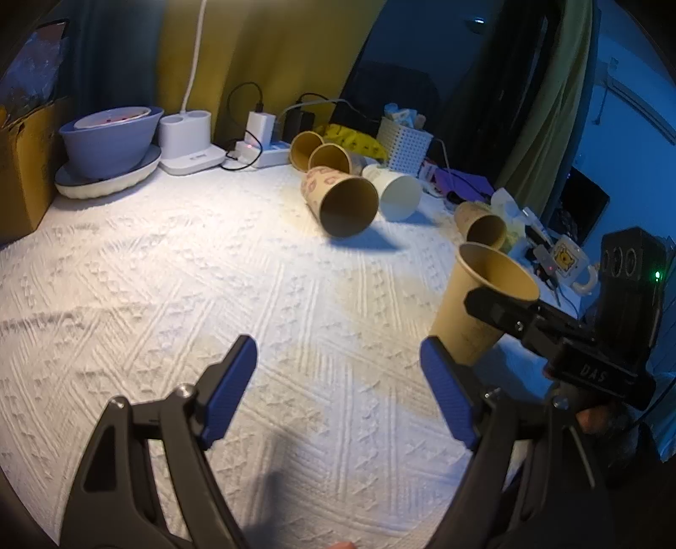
[INFO] point (x=187, y=130) range from camera: 29.3 cm
[INFO] point (x=243, y=367) camera depth: 9.7 cm
[INFO] distance from camera to point (x=486, y=97): 83.0 cm
[INFO] sensor-to-point (x=194, y=351) distance: 13.9 cm
[INFO] point (x=419, y=90) or point (x=388, y=355) nearer camera: point (x=388, y=355)
[INFO] depth at point (x=133, y=267): 16.3 cm
